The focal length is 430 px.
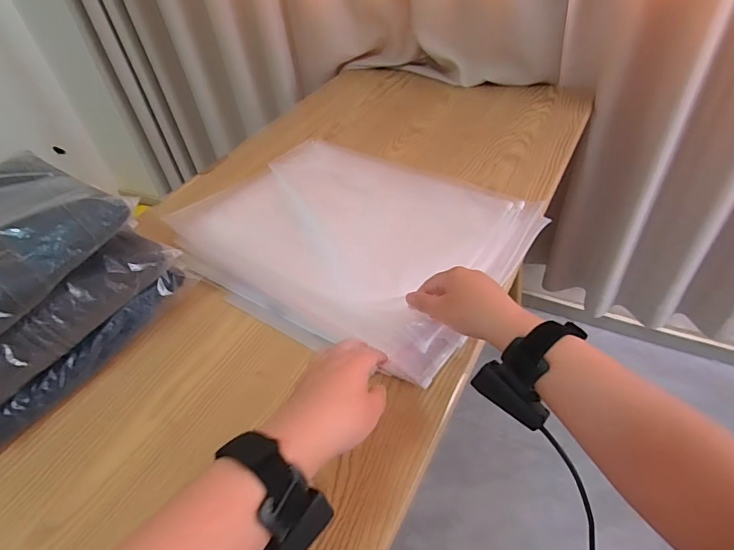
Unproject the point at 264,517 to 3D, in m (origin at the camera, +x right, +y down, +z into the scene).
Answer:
(-0.057, 0.136, 0.236)

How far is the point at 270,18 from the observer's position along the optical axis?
42.61 inches

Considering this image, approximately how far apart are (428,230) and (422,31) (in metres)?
0.599

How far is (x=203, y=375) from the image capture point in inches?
18.67

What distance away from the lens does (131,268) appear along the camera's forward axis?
1.509 feet

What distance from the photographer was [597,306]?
116.2 centimetres

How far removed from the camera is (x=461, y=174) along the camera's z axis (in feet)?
2.396

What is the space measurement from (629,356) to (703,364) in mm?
181

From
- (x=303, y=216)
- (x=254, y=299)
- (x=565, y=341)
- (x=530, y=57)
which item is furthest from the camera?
(x=530, y=57)

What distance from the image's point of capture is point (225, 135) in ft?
4.320

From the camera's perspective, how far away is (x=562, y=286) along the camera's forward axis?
1209 mm

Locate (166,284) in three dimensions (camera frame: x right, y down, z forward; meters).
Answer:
(-0.248, 0.013, 0.529)

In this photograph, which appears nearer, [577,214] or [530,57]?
[530,57]

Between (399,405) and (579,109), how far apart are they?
74.2 centimetres

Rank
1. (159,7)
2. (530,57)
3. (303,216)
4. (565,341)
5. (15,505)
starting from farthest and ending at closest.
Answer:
(159,7) > (530,57) > (303,216) > (15,505) > (565,341)

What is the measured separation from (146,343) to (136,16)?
43.31 inches

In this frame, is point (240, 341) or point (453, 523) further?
point (453, 523)

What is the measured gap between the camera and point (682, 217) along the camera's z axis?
93.1 cm

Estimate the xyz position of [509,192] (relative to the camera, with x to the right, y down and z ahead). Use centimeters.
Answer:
(22.7, -13.1, 69.2)

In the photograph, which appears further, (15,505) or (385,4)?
(385,4)

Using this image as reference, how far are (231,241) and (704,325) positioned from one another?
1.171m

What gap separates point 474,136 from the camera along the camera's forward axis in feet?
2.679

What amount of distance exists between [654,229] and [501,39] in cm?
54.3
